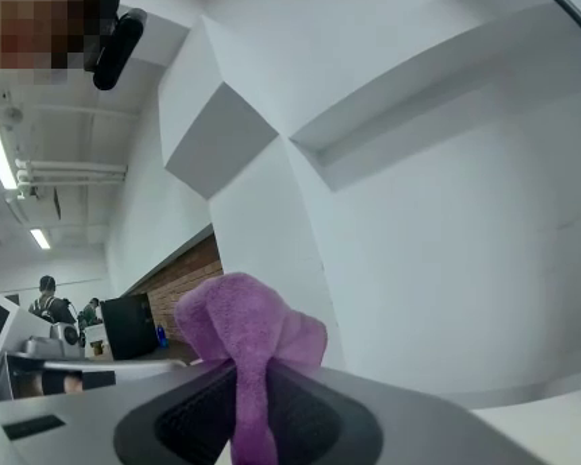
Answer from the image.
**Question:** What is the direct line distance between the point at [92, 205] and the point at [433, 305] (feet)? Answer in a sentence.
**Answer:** A straight line from the point at [92, 205] to the point at [433, 305] would be 15.3 ft long.

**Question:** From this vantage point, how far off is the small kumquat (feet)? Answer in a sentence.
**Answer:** I don't see any small kumquat in this image.

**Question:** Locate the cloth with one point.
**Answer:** [243, 347]

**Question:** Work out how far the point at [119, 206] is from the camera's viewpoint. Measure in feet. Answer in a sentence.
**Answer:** The point at [119, 206] is at a depth of 7.6 ft.

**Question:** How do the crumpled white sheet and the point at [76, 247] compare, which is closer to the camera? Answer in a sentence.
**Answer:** No crumpled white sheet in view, so I can't say.

